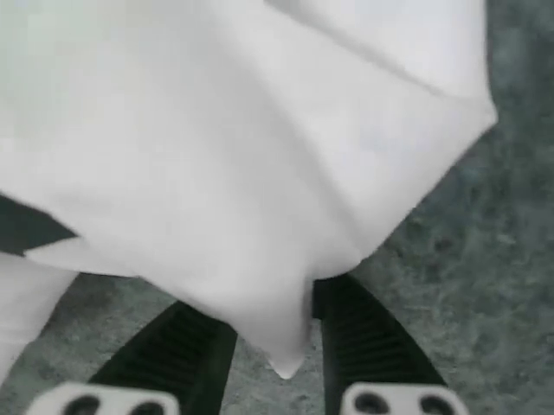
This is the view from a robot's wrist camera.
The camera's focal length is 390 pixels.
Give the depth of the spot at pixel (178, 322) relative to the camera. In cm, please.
10.0cm, roughly.
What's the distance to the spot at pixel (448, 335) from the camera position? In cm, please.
The camera is 13.4cm from the spot at pixel (448, 335).
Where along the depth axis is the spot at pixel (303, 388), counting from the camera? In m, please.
0.150m or so.
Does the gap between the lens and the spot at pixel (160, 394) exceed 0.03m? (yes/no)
yes
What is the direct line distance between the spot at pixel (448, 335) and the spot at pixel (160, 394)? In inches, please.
Straight line: 3.9in.
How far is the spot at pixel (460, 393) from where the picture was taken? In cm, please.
I'd say 14.8cm.
